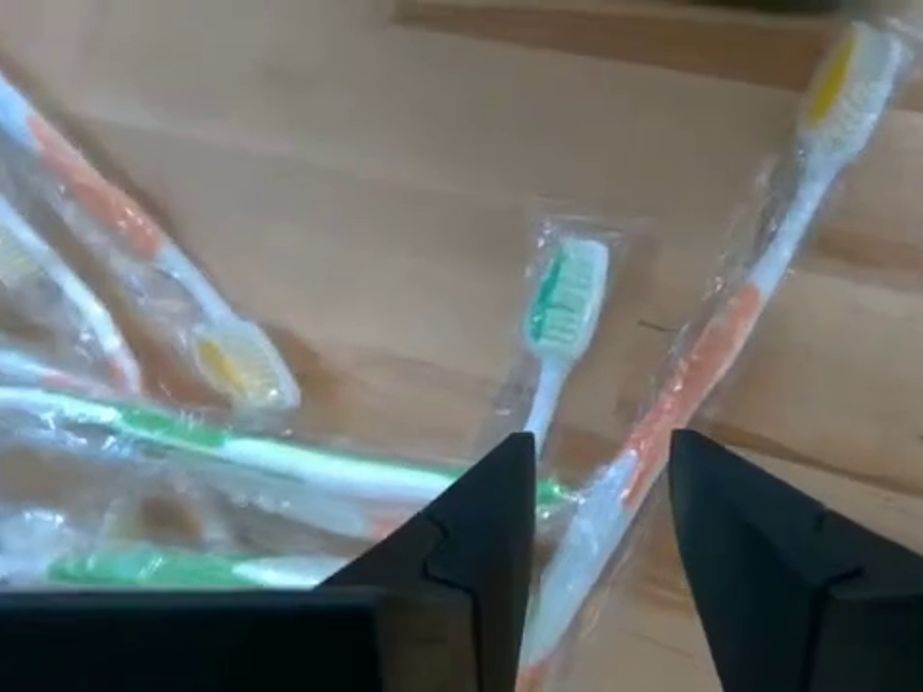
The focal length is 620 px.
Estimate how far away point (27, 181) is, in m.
0.195
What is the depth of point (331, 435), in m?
0.171
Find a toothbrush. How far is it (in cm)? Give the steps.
Location: (222, 343)
Endpoints: (89, 246), (133, 203)
Span in pixels = sqrt((133 - 89)^2 + (246 - 203)^2) = 62 px
Actual span ≈ 1.9 cm
Distance from the camera = focal length * actual span / span in pixels = 620 * 1.9 / 62 = 19.0 cm
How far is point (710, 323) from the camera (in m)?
0.154
